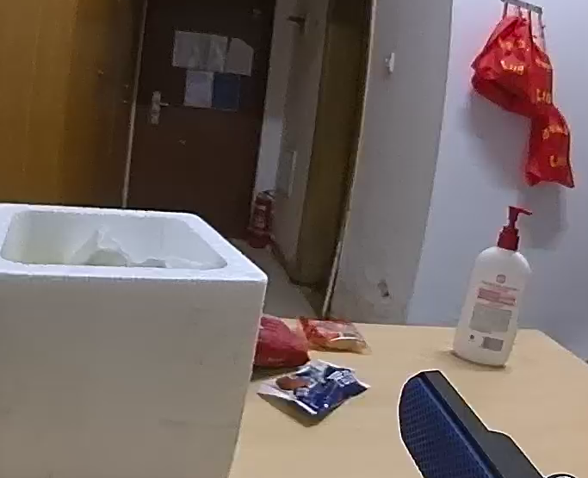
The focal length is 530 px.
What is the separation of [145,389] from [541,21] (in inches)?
79.29

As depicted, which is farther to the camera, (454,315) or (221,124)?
(221,124)

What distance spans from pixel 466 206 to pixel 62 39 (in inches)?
58.96

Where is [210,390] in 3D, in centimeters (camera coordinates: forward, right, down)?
(31.3, -4.9, 9.3)

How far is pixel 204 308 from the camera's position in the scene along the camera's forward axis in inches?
11.65

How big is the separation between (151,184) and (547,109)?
317.9cm

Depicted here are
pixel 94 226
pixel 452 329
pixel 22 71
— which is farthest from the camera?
pixel 22 71

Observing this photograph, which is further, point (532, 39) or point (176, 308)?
point (532, 39)

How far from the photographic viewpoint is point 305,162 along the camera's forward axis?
3.462 m

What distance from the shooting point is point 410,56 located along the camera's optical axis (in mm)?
2028

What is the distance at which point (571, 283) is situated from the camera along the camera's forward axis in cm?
203.7

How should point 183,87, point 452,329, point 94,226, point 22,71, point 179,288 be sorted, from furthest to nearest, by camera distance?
point 183,87 > point 22,71 > point 452,329 > point 94,226 > point 179,288

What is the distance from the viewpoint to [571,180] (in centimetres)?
183.3

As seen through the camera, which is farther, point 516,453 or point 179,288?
point 179,288

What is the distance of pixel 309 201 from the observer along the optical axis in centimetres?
328.3

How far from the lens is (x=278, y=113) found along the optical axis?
4.235m

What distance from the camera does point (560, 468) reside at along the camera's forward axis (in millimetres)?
418

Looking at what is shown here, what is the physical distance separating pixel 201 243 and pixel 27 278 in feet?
0.504

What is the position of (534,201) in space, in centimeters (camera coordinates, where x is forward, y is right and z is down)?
(190.1, 93.8, -13.4)

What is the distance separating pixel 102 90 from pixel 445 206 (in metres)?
1.646

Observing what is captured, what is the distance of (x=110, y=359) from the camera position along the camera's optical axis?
279mm

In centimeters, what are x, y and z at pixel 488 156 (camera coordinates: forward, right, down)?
(181.5, 71.4, -28.5)

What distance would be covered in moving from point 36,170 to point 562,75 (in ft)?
6.490
